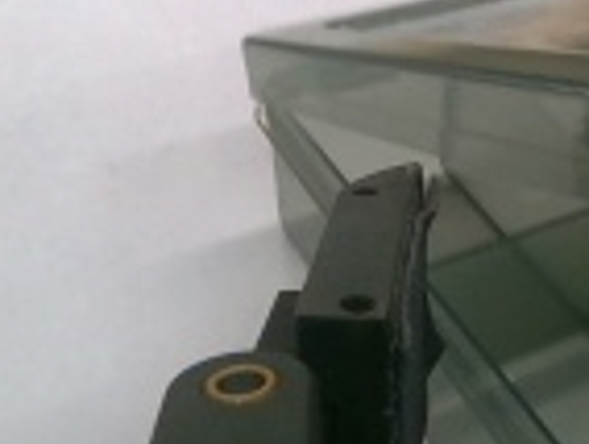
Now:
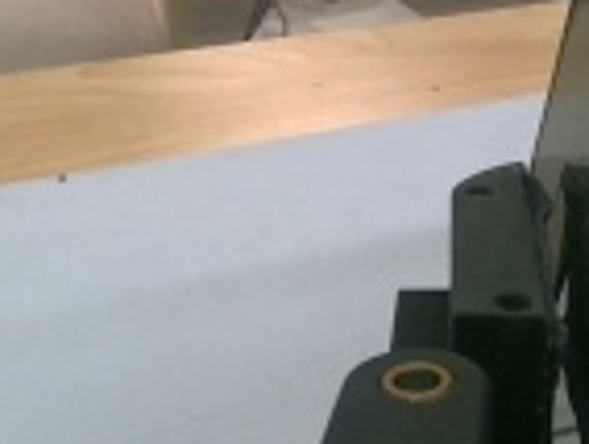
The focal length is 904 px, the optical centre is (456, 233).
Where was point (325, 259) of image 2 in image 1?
out of view
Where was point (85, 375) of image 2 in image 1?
out of view
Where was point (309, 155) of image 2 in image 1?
out of view
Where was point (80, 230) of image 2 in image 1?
out of view
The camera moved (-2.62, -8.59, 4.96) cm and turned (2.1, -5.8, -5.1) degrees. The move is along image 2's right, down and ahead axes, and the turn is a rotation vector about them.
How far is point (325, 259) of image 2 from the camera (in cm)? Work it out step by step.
In image 1: out of view, so can't triangulate
Depth by eye ≈ 26.1 cm
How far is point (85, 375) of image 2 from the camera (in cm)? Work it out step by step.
In image 1: out of view, so can't triangulate
Depth by eye ≈ 22.3 cm
